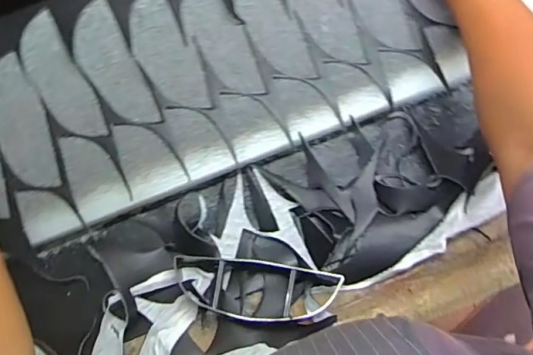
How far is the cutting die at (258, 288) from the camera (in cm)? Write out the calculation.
Opposite edges: (175, 278), (339, 290)
Real span ≈ 17.7 cm
Apparent span = √((339 − 175)² + (290 − 278)²) = 164 px
Focal length ≈ 470 px
Distance from the camera = focal length × real span ÷ apparent span = 470 × 17.7 ÷ 164 = 50.7 cm
